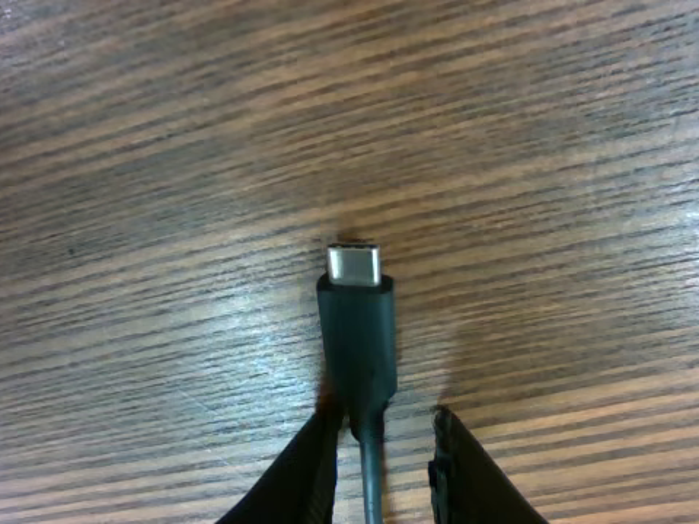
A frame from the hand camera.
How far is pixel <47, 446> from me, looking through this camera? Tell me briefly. From the lens, pixel <47, 446> is about 10.7 cm away.
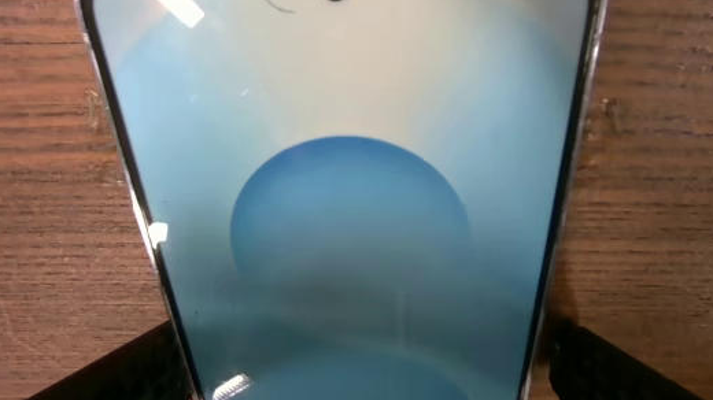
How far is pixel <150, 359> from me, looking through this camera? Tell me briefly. From the lens, pixel <150, 359> is about 8.2 cm away.
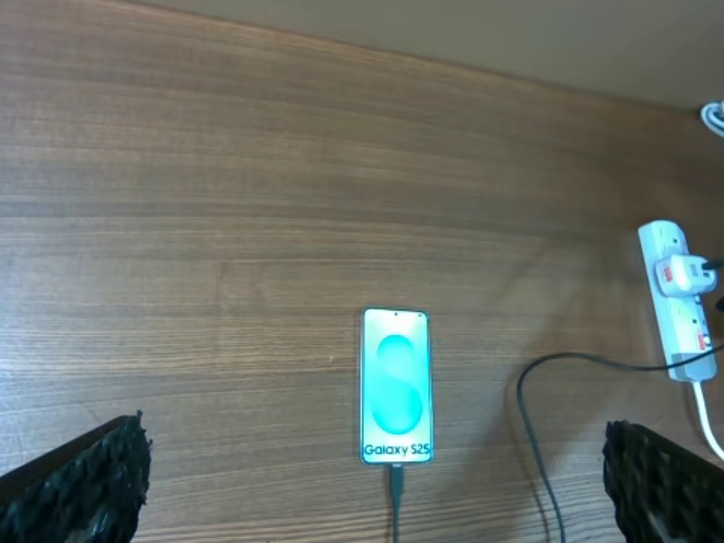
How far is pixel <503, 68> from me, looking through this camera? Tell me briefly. From the lens, pixel <503, 68> is about 65.1 cm away.
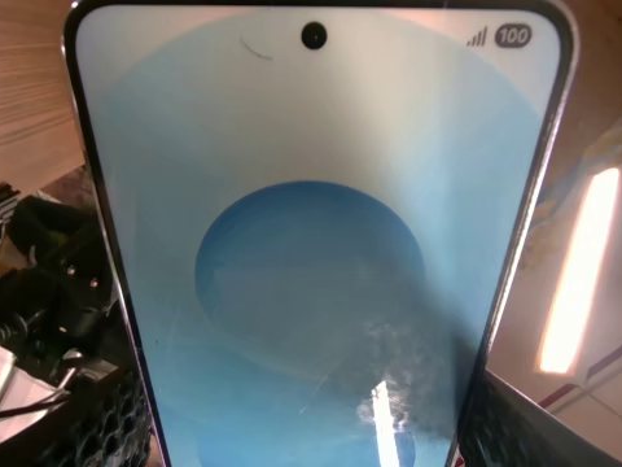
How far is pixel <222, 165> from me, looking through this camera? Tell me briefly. From the lens, pixel <222, 165> is about 6.8 cm away.
